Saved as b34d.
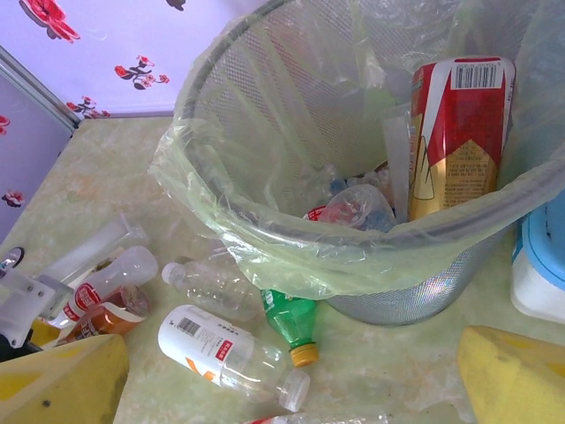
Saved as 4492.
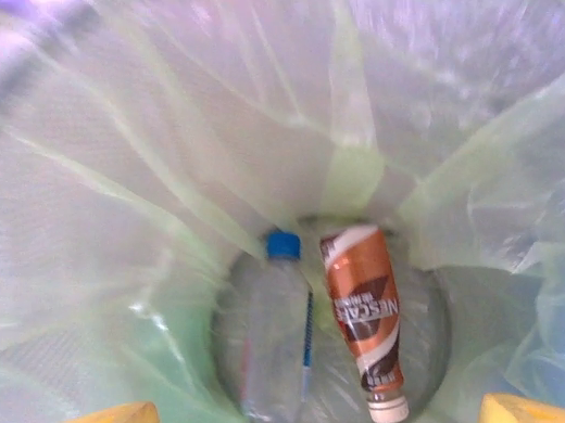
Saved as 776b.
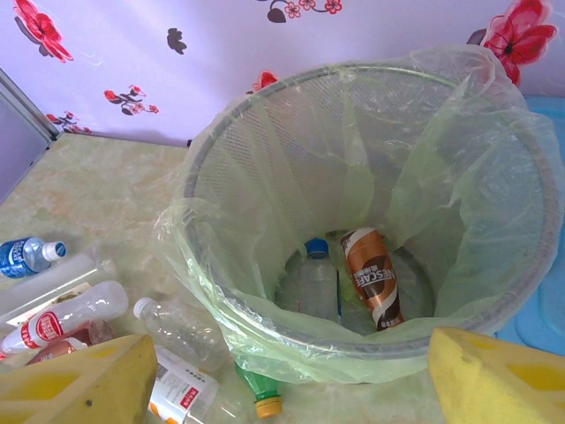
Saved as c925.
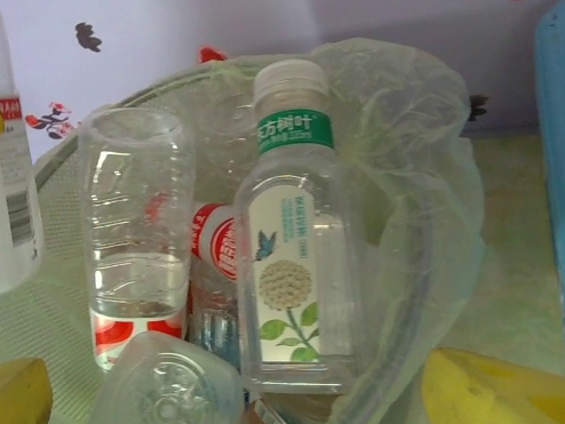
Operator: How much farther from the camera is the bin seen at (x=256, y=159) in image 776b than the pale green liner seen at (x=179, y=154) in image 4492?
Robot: 122mm
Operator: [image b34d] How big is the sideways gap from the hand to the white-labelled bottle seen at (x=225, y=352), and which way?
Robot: Left: 67mm
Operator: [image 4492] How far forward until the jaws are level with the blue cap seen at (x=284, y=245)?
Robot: 283mm
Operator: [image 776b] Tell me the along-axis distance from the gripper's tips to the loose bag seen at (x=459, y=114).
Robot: 217mm
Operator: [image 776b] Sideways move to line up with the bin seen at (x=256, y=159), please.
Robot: Left: 30mm
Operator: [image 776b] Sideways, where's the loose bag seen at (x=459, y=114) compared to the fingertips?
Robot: Right: 140mm
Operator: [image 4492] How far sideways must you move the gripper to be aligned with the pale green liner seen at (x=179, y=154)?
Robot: Left: 71mm
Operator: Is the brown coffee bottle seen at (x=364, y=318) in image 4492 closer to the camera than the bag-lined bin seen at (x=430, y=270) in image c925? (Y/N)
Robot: N
